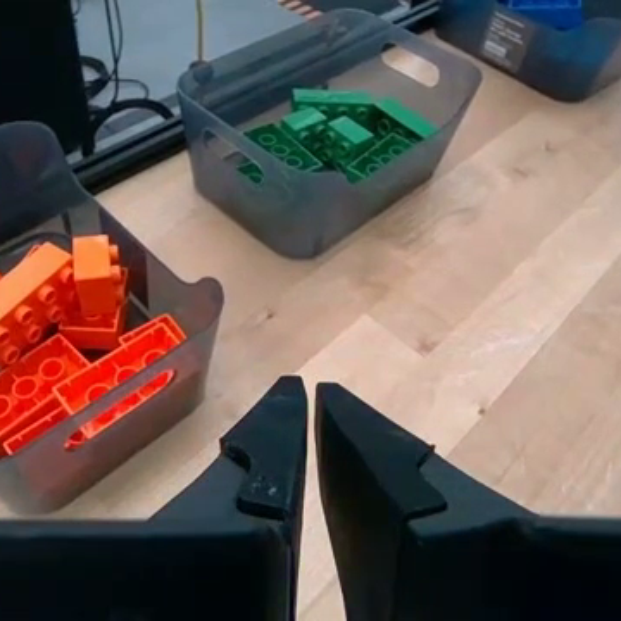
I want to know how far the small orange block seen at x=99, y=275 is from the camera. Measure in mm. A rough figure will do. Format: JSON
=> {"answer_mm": 296}
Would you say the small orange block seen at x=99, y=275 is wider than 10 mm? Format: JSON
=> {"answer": true}
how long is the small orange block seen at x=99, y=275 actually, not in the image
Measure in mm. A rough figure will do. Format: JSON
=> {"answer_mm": 44}
